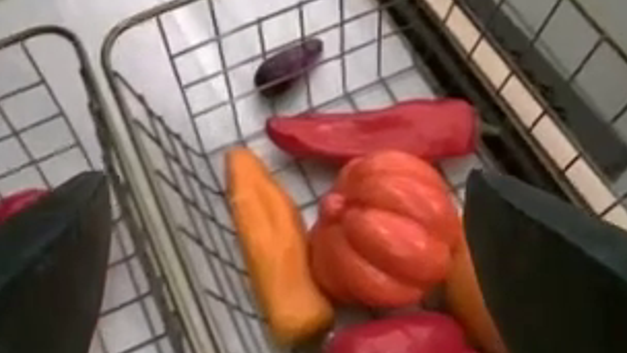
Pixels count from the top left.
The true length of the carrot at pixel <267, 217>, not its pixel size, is 11.7cm.
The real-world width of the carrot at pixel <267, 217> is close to 3.4cm.
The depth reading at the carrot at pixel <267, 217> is 38.2cm.
